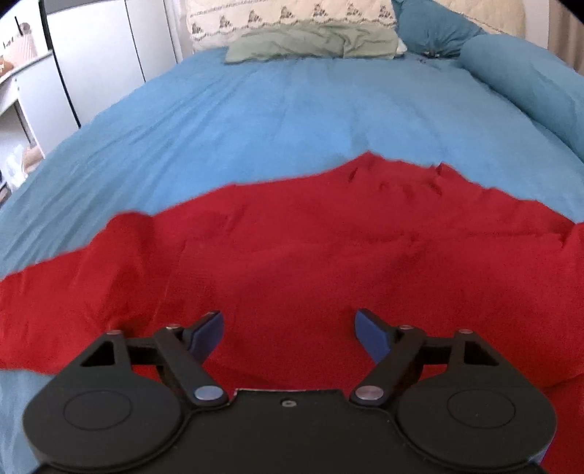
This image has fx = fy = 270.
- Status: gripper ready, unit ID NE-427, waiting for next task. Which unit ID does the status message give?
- NE-427
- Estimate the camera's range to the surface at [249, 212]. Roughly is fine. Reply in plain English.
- Approximately 0.23 m.
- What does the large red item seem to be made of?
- Soft fabric
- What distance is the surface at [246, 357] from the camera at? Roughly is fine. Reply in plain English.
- Its depth is about 0.15 m.
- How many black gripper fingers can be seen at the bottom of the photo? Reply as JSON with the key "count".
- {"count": 2}
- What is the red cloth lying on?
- A blue bed
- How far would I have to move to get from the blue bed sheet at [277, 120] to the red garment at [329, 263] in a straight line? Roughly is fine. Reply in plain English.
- I get 0.28 m.
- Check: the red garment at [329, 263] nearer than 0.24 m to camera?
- yes
